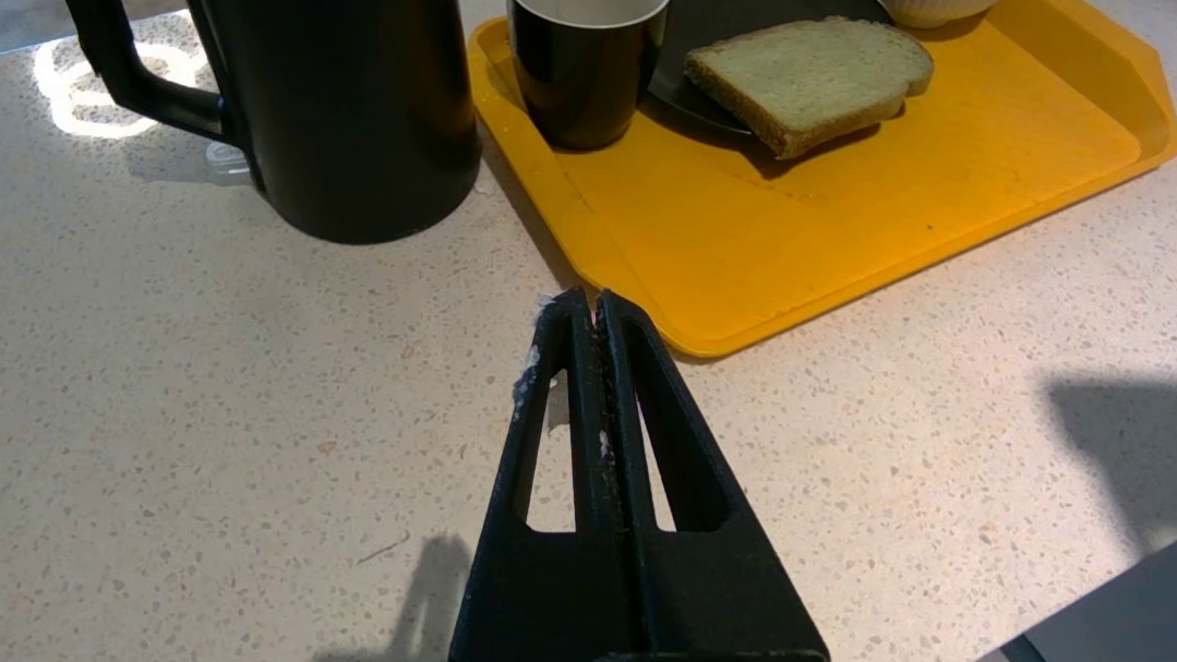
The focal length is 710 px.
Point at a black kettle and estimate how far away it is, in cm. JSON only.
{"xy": [340, 84], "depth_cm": 32.5}
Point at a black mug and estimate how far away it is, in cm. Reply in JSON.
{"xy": [588, 40], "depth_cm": 37.2}
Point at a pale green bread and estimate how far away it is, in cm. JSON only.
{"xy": [808, 76], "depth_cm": 44.4}
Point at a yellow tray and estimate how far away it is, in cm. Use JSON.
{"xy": [919, 217], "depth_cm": 42.7}
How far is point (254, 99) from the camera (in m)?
0.344
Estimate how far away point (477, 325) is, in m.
0.384
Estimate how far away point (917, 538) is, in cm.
32.4
